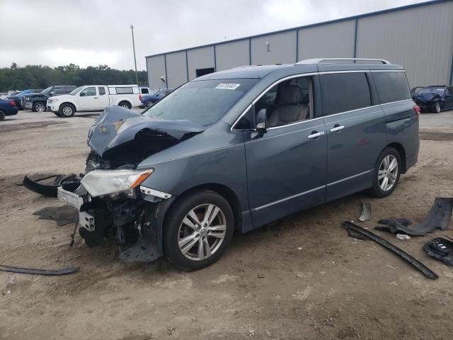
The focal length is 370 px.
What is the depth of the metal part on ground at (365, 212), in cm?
487.5
